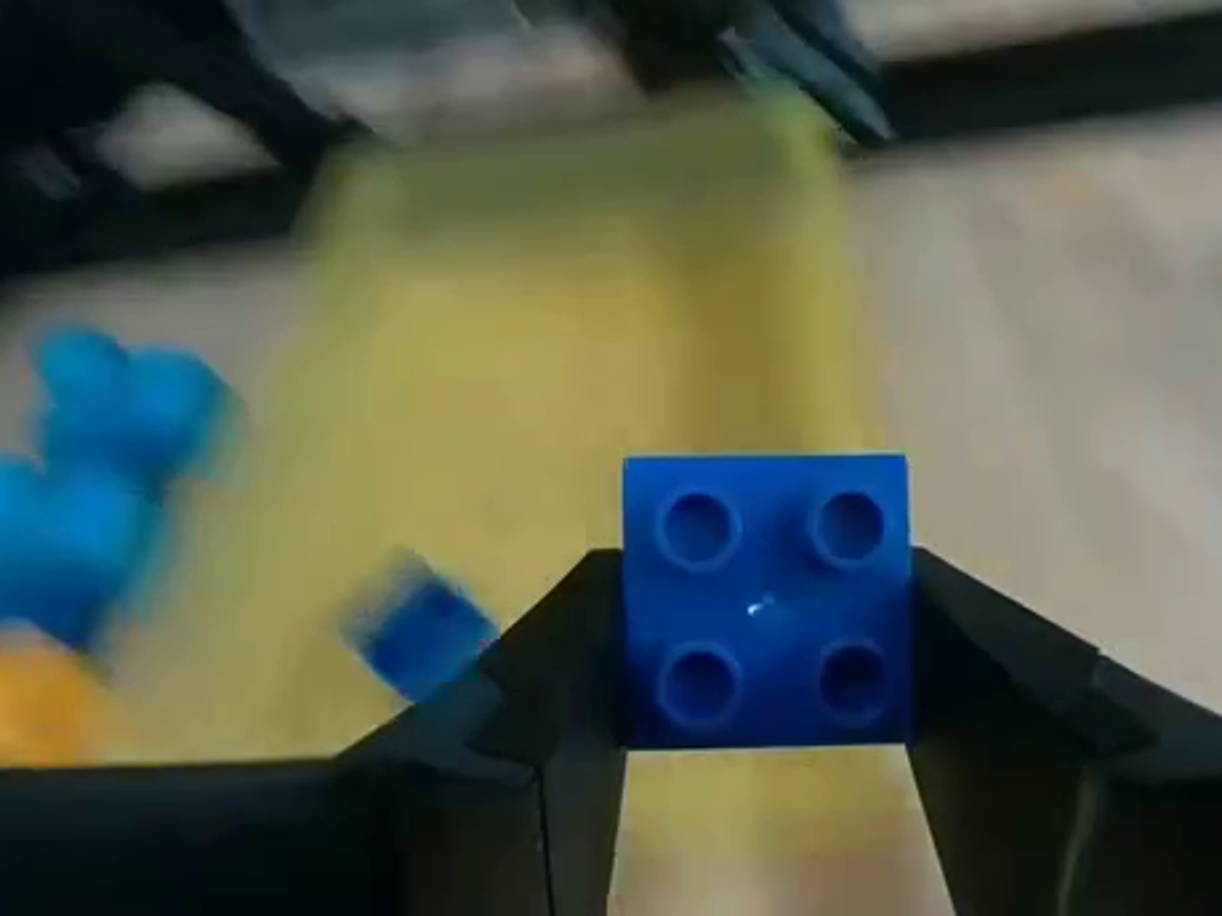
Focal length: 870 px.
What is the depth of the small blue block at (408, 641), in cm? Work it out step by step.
Actual span ≈ 3.3 cm
Edge pixels: (377, 673), (460, 590)
Apparent span = sqrt((460 - 377)^2 + (673 - 590)^2) = 117 px
Depth = focal length * actual span / apparent span = 870 * 3.3 / 117 = 24.5 cm
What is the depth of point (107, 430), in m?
0.31
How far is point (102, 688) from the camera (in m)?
0.27
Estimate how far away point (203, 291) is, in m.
0.44
